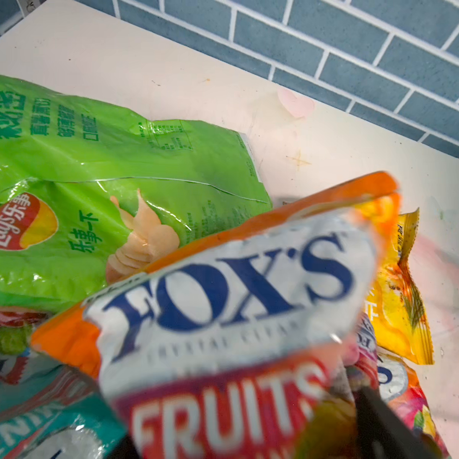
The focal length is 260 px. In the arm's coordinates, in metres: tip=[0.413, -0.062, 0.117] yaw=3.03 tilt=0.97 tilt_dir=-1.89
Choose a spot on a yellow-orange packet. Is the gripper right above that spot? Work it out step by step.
Yellow-orange packet: pixel (394, 303)
Where the gripper would land: (221, 397)
Offset right in the picture ~ 0.119 m
Offset up in the picture ~ 0.056 m
Picture right, in the arm's axes = (cos(yaw), sin(yaw)) = (cos(3.03), sin(3.03)) = (-0.994, 0.111)
Picture up, in the arm's axes = (-sin(yaw), cos(yaw)) = (-0.111, -0.994)
Move = offset right * picture right + offset up * picture up = 0.119 * (-0.994, 0.111) + 0.056 * (-0.111, -0.994) = (-0.125, -0.042) m
Goal = tip + move = (0.413, -0.062) + (-0.125, -0.042) = (0.288, -0.104) m
Distance to move = sqrt((-0.125)**2 + (-0.042)**2) = 0.132 m
Lined up (within 0.02 m)? 0.132 >= 0.02, so no
